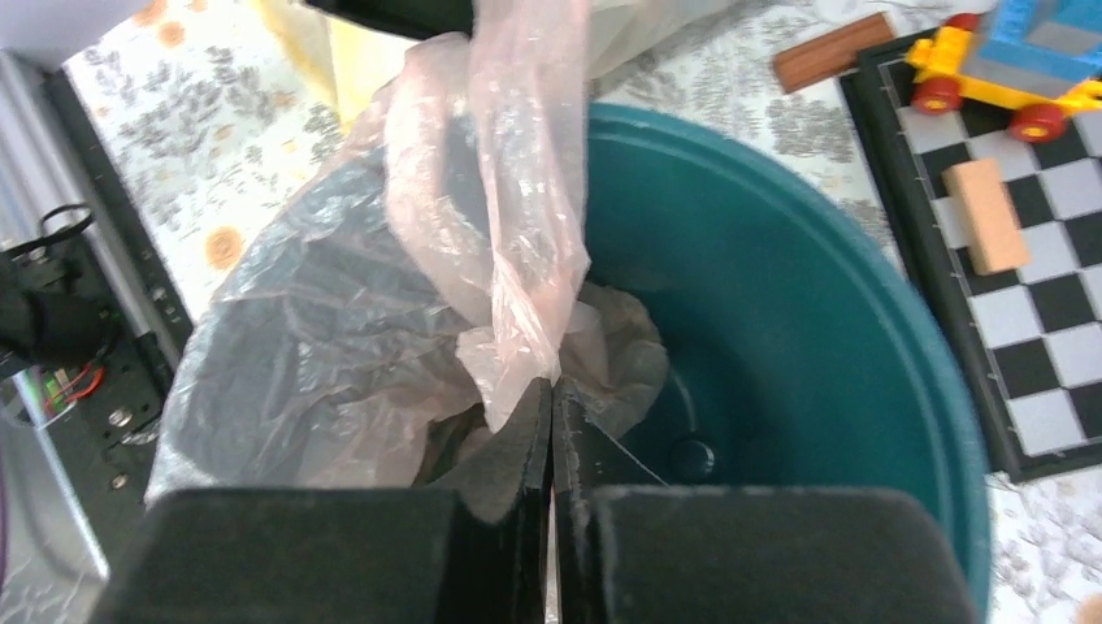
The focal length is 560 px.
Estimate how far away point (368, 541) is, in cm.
3.1
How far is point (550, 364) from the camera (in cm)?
14.3
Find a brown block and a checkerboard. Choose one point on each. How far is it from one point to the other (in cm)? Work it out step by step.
Brown block: pixel (820, 57), depth: about 43.3 cm
Checkerboard: pixel (1019, 315), depth: about 37.1 cm
Offset across the image: about 22.6 cm
Depth offset = 43.3 - 37.1 = 6.2 cm
Distance = sqrt(offset across the image^2 + depth offset^2) = sqrt(22.6^2 + 6.2^2) = 23.4 cm
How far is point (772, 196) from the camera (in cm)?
16.9
